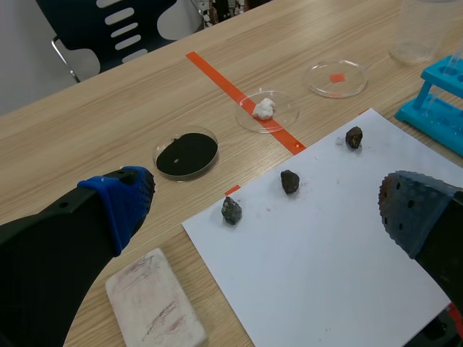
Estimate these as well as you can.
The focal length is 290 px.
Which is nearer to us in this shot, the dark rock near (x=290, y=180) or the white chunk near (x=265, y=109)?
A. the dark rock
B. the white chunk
A.
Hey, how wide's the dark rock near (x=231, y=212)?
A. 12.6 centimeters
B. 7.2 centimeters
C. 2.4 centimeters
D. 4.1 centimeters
C.
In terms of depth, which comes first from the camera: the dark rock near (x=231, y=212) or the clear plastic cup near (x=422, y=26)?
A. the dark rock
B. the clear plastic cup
A.
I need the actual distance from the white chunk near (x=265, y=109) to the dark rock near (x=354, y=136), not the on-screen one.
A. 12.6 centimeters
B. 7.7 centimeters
A.
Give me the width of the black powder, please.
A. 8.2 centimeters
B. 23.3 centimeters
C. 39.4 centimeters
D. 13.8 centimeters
A.
